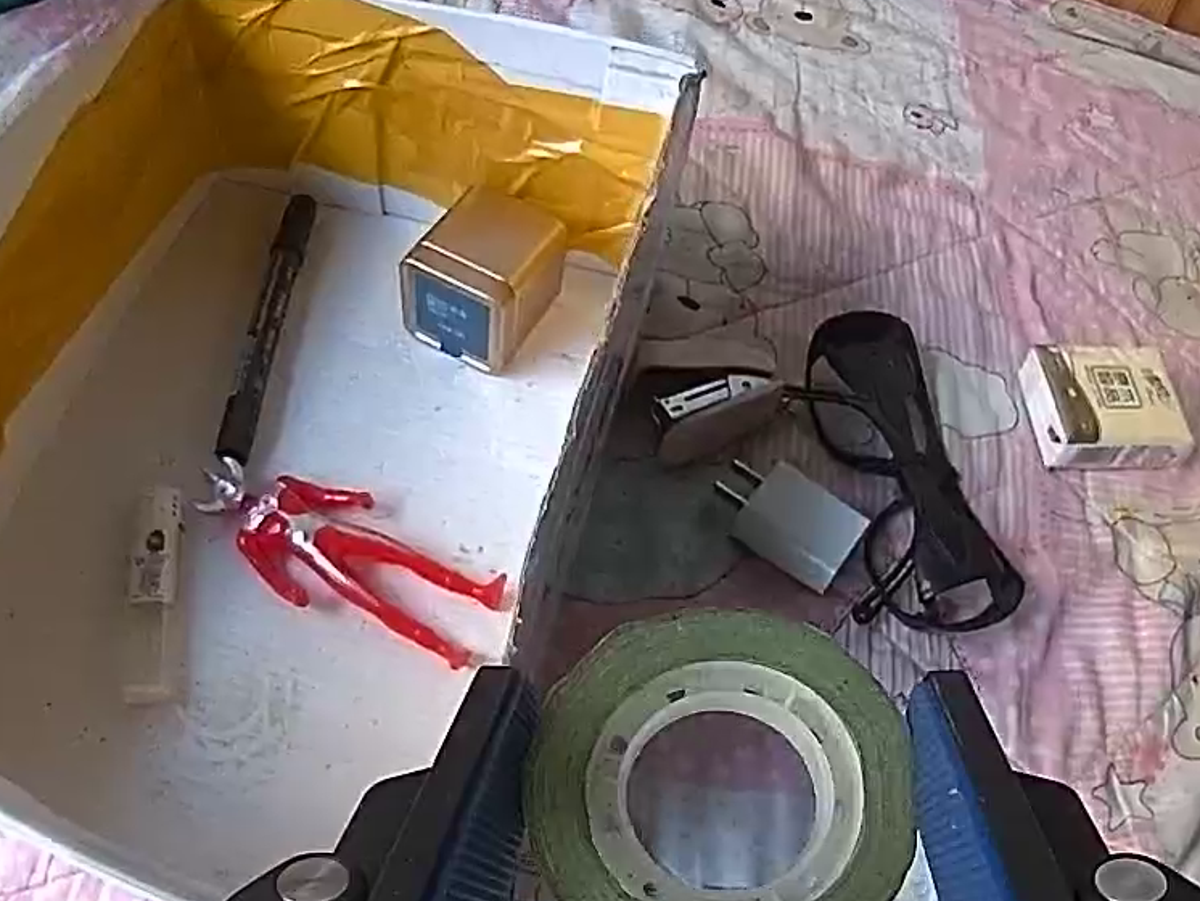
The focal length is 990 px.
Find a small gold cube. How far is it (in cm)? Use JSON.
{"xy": [473, 296], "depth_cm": 35.6}
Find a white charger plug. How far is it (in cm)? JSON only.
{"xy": [795, 530], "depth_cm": 35.9}
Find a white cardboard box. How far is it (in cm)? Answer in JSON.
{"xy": [618, 329], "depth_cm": 27.8}
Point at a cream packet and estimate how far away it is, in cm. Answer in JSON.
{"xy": [1109, 406], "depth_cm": 41.7}
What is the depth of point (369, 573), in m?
0.33
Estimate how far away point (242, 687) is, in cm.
30.0
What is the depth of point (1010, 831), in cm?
8.7
